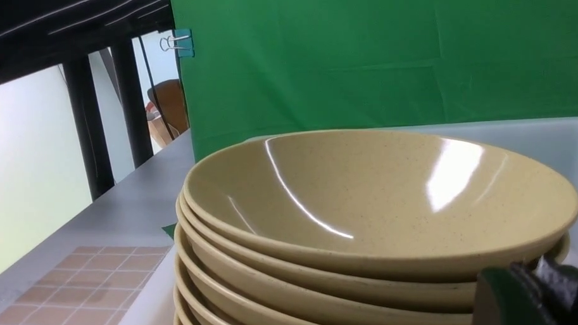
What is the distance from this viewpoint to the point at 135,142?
1254 mm

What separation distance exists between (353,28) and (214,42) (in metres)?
0.178

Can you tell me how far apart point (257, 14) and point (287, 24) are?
39mm

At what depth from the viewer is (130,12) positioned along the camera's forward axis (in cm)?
93.5

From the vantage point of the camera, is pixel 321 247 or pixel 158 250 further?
pixel 158 250

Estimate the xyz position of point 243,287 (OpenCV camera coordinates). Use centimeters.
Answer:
(-2.0, 5.4, 24.9)

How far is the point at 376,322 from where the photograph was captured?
8.93 inches

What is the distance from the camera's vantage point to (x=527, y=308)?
0.318ft

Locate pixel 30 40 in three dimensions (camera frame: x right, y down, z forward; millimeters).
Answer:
(-340, -160, 771)

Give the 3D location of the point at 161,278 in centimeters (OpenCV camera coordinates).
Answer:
(-8.2, 7.5, 37.2)

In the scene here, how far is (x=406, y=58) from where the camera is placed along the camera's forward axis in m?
0.679

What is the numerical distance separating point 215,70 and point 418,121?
0.873 feet

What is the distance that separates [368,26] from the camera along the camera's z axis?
2.221 ft

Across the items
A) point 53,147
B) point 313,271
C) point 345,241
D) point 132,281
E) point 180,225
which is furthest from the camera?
point 53,147

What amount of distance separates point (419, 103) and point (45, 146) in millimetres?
1267

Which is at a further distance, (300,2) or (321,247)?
(300,2)

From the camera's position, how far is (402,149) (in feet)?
1.407

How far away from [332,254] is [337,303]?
19 mm

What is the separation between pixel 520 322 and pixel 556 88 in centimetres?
63.4

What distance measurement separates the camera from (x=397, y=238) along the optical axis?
0.387 meters

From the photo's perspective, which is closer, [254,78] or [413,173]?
[413,173]

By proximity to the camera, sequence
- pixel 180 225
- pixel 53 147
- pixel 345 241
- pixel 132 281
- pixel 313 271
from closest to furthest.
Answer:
pixel 313 271, pixel 180 225, pixel 345 241, pixel 132 281, pixel 53 147

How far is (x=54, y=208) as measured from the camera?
166.3 cm
